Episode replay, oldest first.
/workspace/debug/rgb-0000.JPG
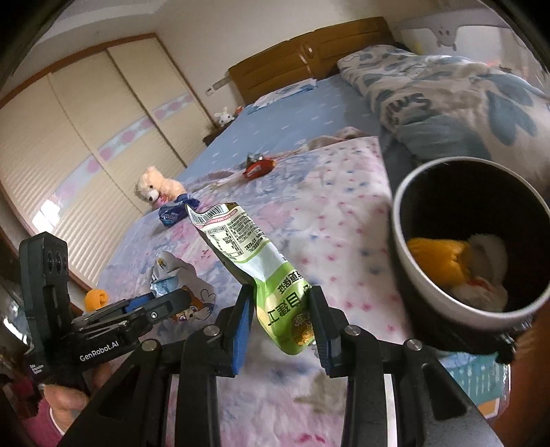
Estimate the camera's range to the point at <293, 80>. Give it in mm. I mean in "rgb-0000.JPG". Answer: Roughly 1767 mm.
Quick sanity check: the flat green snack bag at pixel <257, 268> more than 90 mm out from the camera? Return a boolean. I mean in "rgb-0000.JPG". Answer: True
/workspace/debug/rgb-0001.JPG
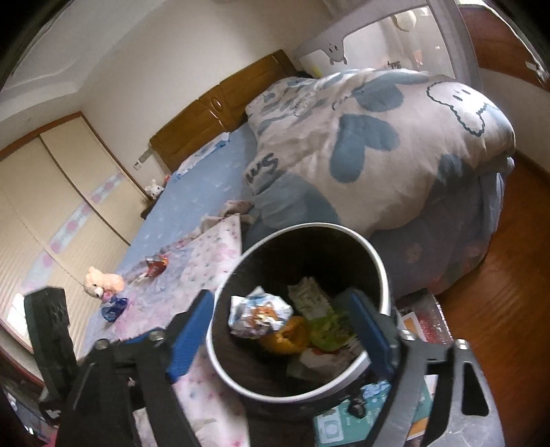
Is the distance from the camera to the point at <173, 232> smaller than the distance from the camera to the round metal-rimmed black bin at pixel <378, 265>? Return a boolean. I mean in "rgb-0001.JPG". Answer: False
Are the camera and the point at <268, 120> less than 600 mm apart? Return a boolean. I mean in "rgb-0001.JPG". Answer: False
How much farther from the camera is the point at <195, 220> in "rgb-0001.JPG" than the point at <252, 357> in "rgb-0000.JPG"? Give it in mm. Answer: 642 mm.
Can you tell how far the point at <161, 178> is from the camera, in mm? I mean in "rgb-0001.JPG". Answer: Roughly 2307 mm.
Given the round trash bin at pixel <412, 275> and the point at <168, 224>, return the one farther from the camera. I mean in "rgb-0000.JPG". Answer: The point at <168, 224>.
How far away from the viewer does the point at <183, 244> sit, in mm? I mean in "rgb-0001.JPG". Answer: Roughly 597 mm.
